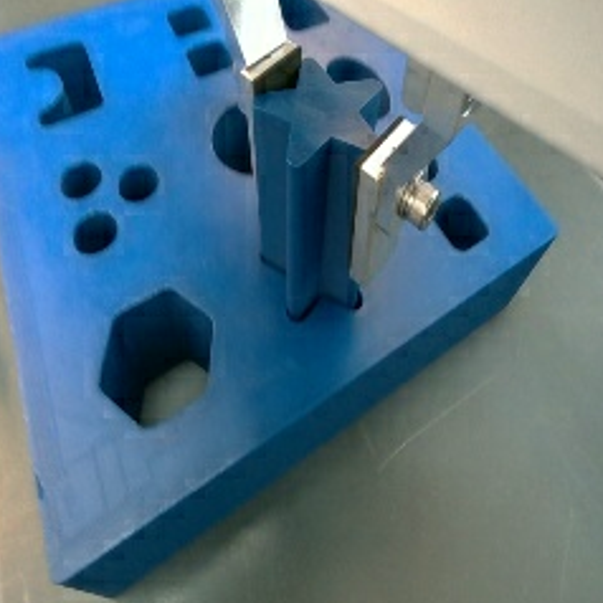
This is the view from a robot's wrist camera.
closer to viewer the surface at [558, 16] vs the surface at [295, 272]	the surface at [558, 16]
the surface at [92, 482] depth value	0.129 meters
the surface at [297, 442] vs the surface at [62, 396] depth delta	0.021 meters
the surface at [191, 530] range from camera	0.158 meters
the surface at [107, 320] depth (from camera)	0.154 meters
